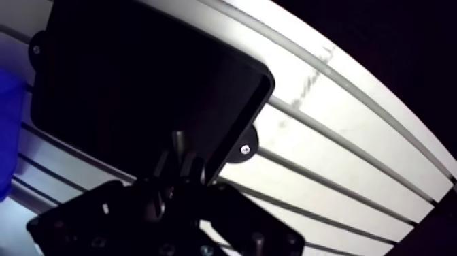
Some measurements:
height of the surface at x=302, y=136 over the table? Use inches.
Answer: 0.0 in
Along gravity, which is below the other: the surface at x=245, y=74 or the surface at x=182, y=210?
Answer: the surface at x=245, y=74
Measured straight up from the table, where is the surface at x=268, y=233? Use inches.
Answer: 5.7 in
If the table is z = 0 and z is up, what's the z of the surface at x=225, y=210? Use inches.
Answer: 4.9 in
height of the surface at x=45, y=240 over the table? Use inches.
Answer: 5.9 in
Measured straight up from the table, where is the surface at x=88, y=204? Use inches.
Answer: 4.9 in
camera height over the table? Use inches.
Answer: 8.3 in
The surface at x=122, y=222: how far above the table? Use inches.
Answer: 5.6 in
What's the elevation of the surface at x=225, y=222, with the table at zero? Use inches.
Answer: 5.0 in
